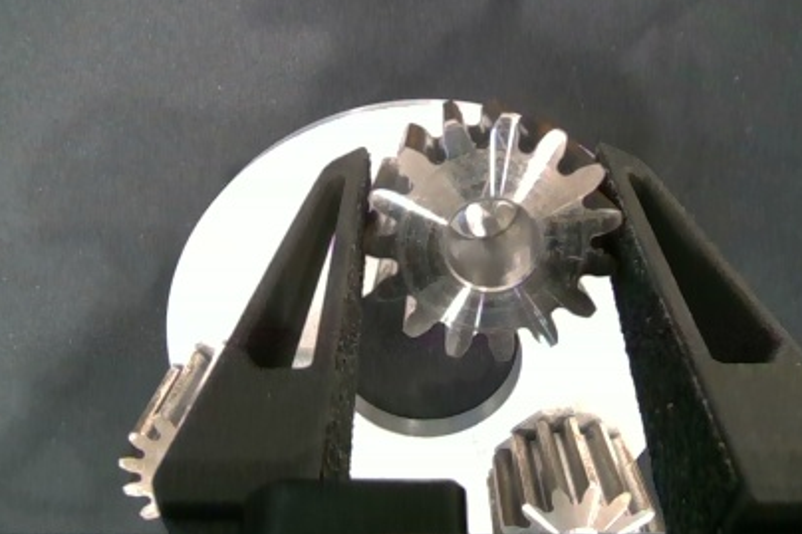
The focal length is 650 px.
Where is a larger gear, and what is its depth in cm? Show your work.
Pixel: (487, 227)
Edges: (451, 355), (521, 123)
Size in the image = √((521 - 451)² + (355 - 123)²) = 242 px
Real size ≈ 4.1 cm
Depth = focal length × real size / size in the image = 650 × 4.1 / 242 = 11.0 cm
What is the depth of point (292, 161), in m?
0.154
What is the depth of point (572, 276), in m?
0.105
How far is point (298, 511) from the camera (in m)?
0.061
